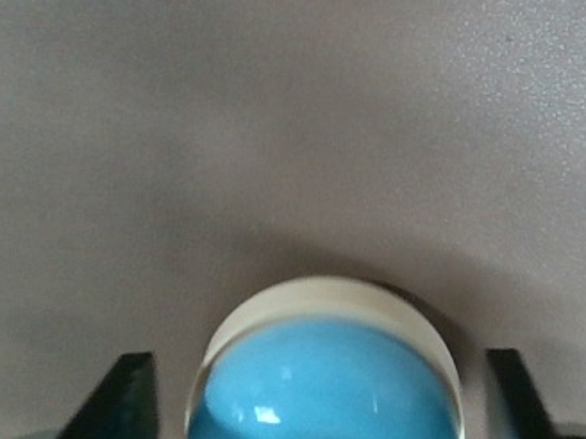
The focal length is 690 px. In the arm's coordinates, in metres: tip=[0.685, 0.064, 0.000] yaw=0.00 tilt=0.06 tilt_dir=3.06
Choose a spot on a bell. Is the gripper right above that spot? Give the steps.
Bell: pixel (326, 423)
Going straight down, the gripper lands at: (319, 373)
Error right in the image ≈ 0.005 m
Error up in the image ≈ 0.006 m (measured parallel to the ground, though from here the point appears below the landing spot)
Image right, in the arm's axes = (cos(yaw), sin(yaw)) = (cos(0.00), sin(0.00)) = (1.000, 0.000)
Image up, in the arm's axes = (-sin(yaw), cos(yaw)) = (0.000, 1.000)
Move = error right × image right + error up × image up = 0.005 × (1.000, 0.000) + 0.006 × (0.000, 1.000) = (0.005, 0.006) m
New position = tip + move = (0.685, 0.064) + (0.005, 0.006) = (0.690, 0.070) m
Length of the move = √(0.005² + 0.006²) = 0.008 m
Lined up (within 0.02 m)? 0.008 < 0.02, so yes
